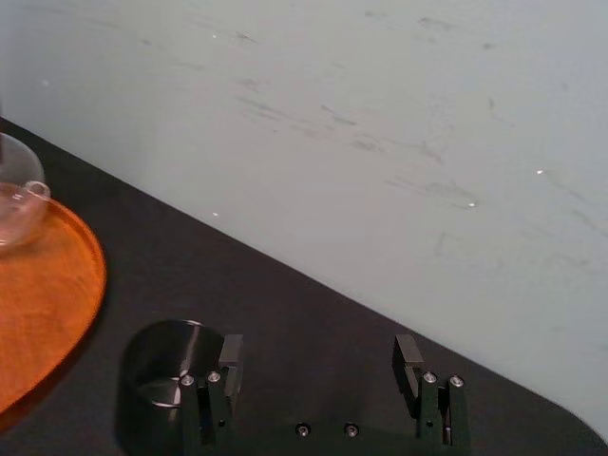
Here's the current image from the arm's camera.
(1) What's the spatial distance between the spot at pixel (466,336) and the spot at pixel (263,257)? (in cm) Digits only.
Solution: 24.1
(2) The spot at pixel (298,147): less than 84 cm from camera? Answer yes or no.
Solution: Yes.
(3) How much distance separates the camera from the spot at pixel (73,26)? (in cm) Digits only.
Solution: 45.0
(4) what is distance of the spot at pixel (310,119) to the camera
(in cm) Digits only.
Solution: 38.2
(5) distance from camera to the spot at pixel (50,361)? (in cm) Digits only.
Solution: 24.8
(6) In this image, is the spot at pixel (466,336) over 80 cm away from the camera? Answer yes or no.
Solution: No.
